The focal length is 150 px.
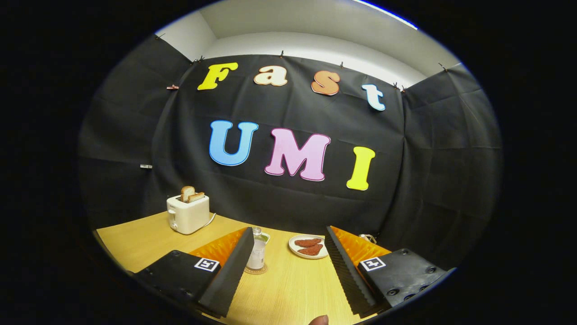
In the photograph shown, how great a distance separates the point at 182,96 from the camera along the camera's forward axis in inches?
33.34

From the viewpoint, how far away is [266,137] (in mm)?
839

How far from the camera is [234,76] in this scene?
0.849 metres

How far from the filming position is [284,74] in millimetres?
856

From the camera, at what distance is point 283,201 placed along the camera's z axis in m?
0.832

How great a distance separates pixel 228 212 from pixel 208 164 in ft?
1.219

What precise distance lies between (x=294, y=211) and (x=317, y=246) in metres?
0.326

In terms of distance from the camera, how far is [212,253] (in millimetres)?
79

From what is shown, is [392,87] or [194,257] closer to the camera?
[194,257]

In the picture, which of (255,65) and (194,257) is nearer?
(194,257)

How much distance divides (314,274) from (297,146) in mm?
726

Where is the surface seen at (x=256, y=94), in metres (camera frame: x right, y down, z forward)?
(-0.237, -0.560, 0.847)

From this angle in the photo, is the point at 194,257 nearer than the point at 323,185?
Yes

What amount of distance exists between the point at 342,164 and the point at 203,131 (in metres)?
0.938

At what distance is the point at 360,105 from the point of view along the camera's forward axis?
2.775 feet

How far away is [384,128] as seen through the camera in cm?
83.8

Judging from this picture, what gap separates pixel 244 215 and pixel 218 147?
1.673ft

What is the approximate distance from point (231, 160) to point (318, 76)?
2.931 ft

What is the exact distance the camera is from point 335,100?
0.850 meters

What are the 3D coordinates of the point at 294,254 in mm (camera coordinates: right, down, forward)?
(8, 370, 468)

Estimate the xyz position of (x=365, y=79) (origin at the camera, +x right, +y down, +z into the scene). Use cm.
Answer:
(57.8, -80.1, 85.5)
